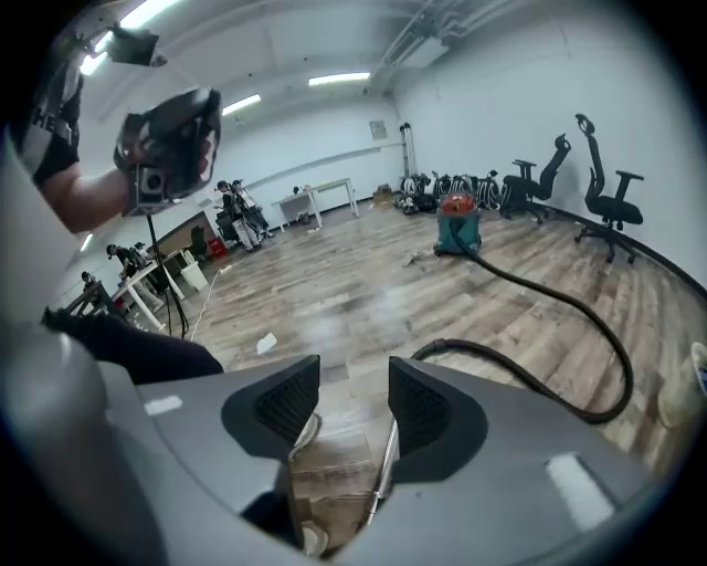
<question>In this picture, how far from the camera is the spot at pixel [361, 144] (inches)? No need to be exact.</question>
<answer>151 inches</answer>
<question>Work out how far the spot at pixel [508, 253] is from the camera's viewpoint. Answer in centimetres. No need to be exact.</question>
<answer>99 centimetres</answer>
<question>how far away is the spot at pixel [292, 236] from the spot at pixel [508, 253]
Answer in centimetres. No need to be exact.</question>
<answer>336 centimetres</answer>
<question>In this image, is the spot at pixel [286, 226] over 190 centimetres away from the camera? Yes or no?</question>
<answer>Yes</answer>
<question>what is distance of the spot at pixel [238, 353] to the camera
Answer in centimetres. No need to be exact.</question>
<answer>86 centimetres</answer>
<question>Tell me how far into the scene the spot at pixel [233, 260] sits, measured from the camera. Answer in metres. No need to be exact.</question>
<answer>3.01 metres</answer>
